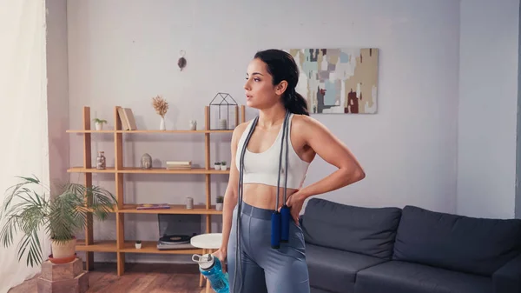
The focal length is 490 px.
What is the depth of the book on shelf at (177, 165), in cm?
406.2
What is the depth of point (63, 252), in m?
3.404
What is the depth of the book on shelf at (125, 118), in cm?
409.0
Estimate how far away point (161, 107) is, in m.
4.098
